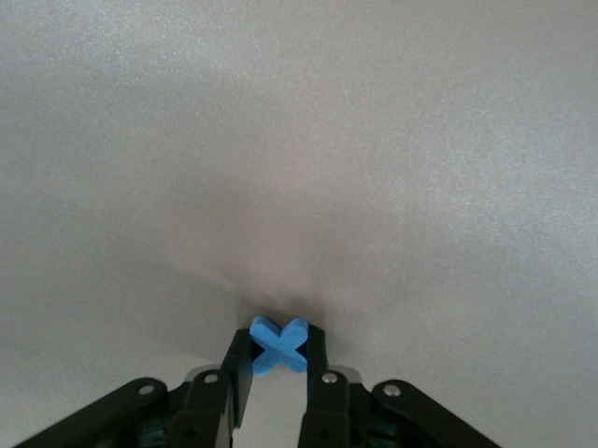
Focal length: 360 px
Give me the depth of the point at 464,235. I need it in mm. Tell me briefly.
The z-distance from the camera to the point at 464,235 is 146 millimetres.
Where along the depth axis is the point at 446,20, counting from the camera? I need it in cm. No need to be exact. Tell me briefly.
From the lens, the point at 446,20 is about 13 centimetres away.
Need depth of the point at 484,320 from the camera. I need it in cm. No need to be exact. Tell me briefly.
From the viewpoint of this photo, the point at 484,320 is 15 centimetres away.
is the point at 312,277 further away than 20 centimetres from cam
no
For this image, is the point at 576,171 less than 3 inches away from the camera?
no
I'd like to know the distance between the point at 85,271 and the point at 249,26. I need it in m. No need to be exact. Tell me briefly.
The point at 85,271 and the point at 249,26 sit about 0.12 metres from each other.
